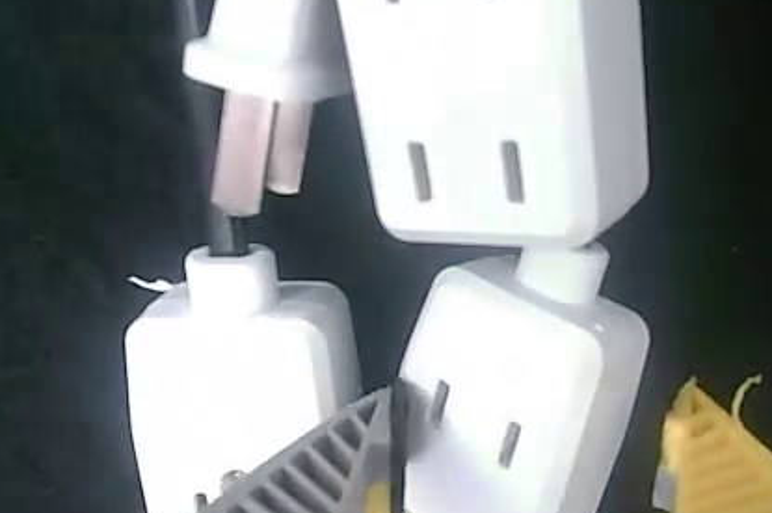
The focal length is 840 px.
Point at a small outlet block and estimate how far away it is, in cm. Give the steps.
Position in the image: (525, 491)
Opposite edges: (418, 399), (610, 469)
Size in the image = √((610 - 418)² + (469 - 399)²) = 204 px
True size ≈ 2.8 cm
Distance from the camera = focal length × true size / size in the image = 840 × 2.8 / 204 = 11.5 cm
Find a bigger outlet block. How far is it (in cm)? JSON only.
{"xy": [486, 45], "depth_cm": 8.6}
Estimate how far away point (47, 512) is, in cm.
14.3
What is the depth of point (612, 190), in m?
0.093
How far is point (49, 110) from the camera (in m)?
0.117
